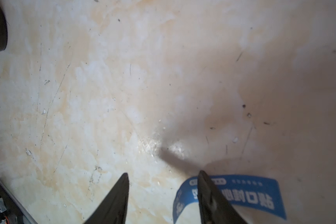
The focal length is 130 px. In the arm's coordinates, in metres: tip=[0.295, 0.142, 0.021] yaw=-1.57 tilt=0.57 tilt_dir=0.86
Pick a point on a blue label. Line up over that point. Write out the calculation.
Blue label: at (252, 193)
Where the gripper would land: (171, 169)
Error right in the image ≈ 0.056 m
Error up in the image ≈ 0.001 m
Image right, in the arm's axes = (cos(yaw), sin(yaw)) = (cos(-1.57), sin(-1.57)) = (0.001, -1.000)
Image up, in the arm's axes = (-sin(yaw), cos(yaw)) = (1.000, 0.001)
Move = error right × image right + error up × image up = 0.056 × (0.001, -1.000) + 0.001 × (1.000, 0.001) = (0.001, -0.056) m
Goal = tip + move = (0.295, 0.142) + (0.001, -0.056) = (0.296, 0.086) m
Distance to move = √(0.001² + (-0.056)²) = 0.056 m
Lined up before moving (within 0.02 m)? 0.056 ≥ 0.02, so no
